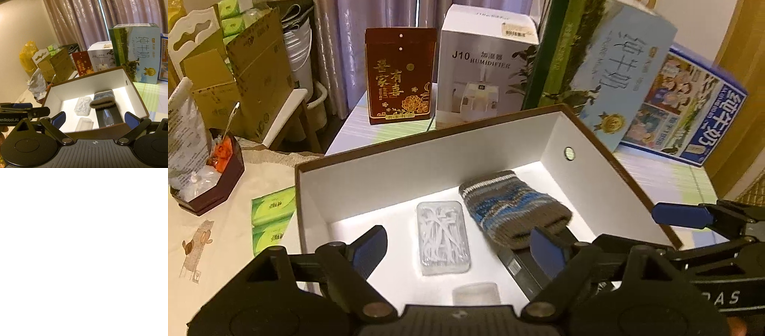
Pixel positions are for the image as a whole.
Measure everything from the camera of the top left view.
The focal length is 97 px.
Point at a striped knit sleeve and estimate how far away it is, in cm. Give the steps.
Location: (103, 101)
Endpoints: (90, 103), (114, 97)
Span in the image = sqrt((114 - 90)^2 + (103 - 97)^2) = 25 px
Physical span: about 9.0 cm
Depth = focal length * physical span / span in the image = 97 * 9.0 / 25 = 34.9 cm
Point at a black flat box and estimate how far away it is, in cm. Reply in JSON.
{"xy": [108, 116], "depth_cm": 31.2}
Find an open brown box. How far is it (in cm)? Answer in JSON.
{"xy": [137, 93], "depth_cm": 26.9}
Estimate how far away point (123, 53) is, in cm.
37.6
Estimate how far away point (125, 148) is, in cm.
4.9
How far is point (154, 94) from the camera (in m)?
0.373
